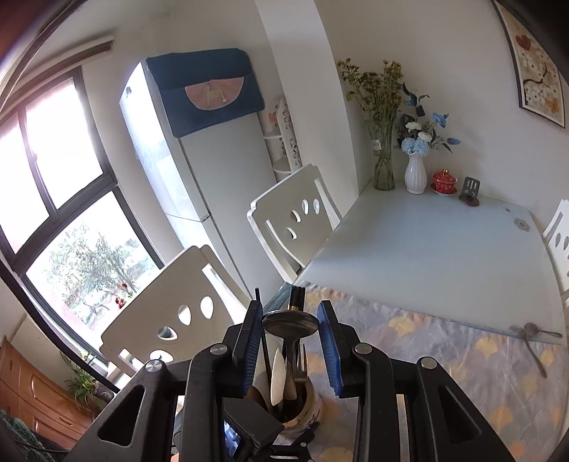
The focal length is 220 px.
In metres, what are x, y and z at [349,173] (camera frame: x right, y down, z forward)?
(0.252, -0.309, 0.794)

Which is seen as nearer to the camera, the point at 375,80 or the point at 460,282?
the point at 460,282

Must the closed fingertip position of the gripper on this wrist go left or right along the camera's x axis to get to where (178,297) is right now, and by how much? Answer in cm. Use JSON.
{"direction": "left", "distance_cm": 24.8}

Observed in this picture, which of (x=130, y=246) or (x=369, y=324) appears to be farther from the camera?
(x=130, y=246)

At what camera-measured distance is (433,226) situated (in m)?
0.570

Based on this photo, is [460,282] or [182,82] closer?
[460,282]

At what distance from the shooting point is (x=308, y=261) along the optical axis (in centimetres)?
72.5

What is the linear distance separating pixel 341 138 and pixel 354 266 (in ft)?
1.615

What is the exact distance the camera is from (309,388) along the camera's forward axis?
222mm

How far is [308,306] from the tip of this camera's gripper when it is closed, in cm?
34.6

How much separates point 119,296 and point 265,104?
161.3 centimetres

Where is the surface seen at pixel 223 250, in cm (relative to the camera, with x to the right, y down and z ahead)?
(-31.4, -0.7, 108.6)

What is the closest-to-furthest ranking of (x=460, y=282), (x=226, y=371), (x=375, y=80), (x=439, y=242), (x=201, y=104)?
(x=226, y=371) < (x=460, y=282) < (x=439, y=242) < (x=375, y=80) < (x=201, y=104)

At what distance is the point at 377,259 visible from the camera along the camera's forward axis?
1.750 feet

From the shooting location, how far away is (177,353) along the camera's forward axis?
0.443 meters

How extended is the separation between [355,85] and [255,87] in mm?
570

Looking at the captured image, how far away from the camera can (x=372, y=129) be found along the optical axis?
69.7 cm

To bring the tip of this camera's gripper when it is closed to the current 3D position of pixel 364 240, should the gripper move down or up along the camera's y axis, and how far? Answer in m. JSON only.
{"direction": "up", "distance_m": 0.071}

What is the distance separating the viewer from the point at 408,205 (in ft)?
2.264

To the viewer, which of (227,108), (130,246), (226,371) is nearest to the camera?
(226,371)

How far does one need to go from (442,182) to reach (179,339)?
1003mm

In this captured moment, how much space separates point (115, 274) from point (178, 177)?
40.63 inches

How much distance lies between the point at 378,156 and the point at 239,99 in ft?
2.321

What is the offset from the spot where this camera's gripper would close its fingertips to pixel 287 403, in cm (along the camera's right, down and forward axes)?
(0.1, 14.7, 8.9)

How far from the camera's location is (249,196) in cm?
112.9

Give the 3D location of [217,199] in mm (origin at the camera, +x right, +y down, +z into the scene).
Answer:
(-324, -249, 984)

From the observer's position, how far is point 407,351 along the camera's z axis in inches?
12.64
